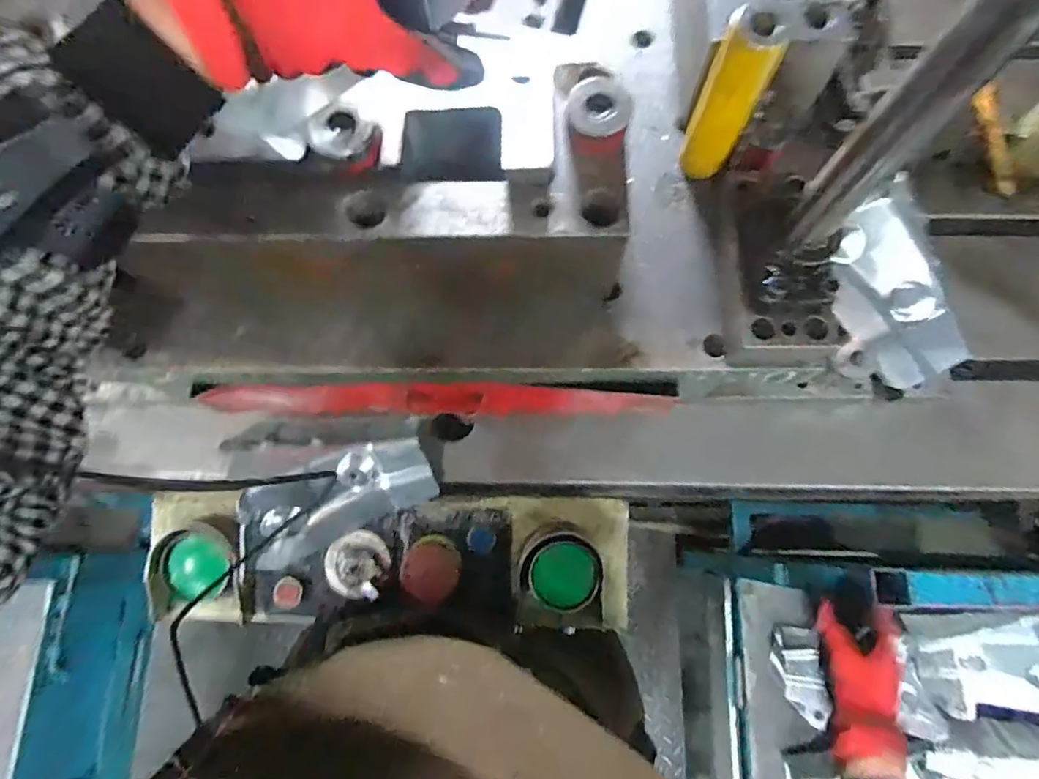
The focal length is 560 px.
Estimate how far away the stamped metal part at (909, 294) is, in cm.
54.2
